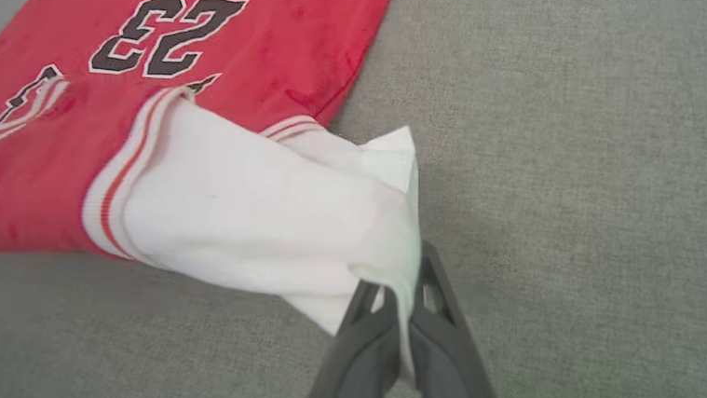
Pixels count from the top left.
**Depth ordering question: pixel 526,203 in front of pixel 118,324 relative to the camera?
1: No
2: Yes**
2: Yes

**Depth ordering question: pixel 521,87 in front of pixel 466,257 relative to the camera?
1: No
2: Yes**
1: No

**Depth ordering question: pixel 522,112 in front of pixel 511,356 relative to the camera?
1: No
2: Yes**
1: No

